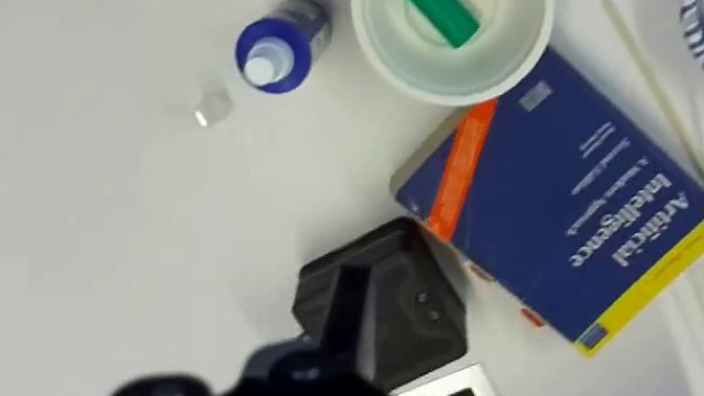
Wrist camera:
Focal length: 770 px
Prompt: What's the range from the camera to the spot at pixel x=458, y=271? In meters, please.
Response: 0.723 metres

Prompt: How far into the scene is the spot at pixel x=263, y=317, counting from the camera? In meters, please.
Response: 0.748 metres

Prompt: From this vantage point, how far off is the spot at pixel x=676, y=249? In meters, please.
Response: 0.650 metres

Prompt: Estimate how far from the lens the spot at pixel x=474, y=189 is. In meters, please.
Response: 0.646 metres

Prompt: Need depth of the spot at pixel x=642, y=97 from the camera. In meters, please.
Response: 0.654 metres

